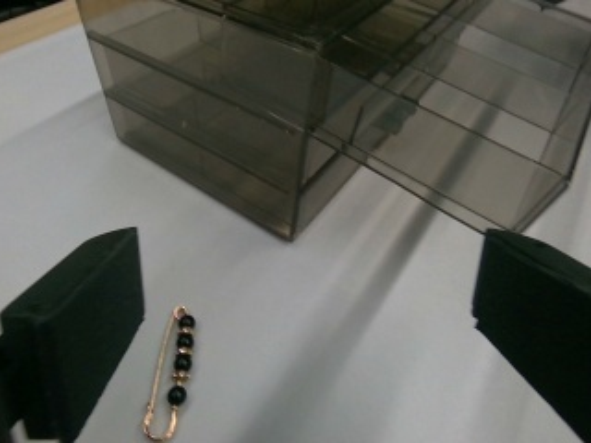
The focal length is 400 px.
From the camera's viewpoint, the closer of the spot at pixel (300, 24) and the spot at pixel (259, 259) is the spot at pixel (300, 24).
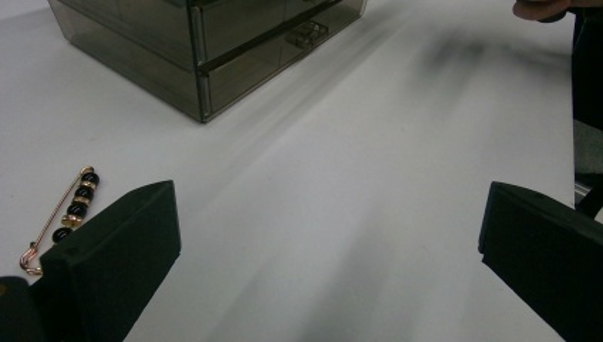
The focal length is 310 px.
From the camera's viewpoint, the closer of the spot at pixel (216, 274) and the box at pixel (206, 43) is the spot at pixel (216, 274).
